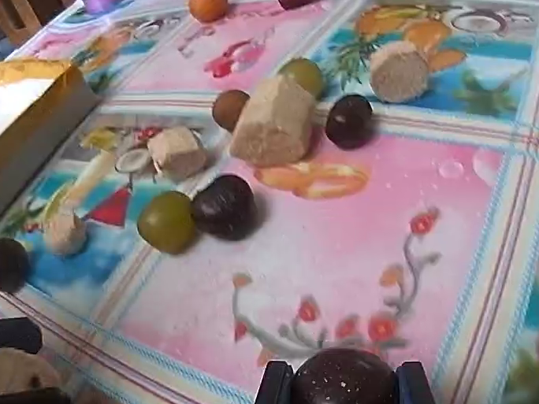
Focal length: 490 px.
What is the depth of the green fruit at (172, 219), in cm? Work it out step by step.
Actual span ≈ 2.4 cm
Opposite edges: (148, 244), (190, 202)
Apparent span = √((190 - 148)² + (244 - 202)²) = 59 px
Distance from the camera = focal length × actual span / apparent span = 490 × 2.4 / 59 = 19.9 cm
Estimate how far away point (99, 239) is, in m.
0.22
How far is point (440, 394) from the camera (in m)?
0.14
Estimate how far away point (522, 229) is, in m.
0.17
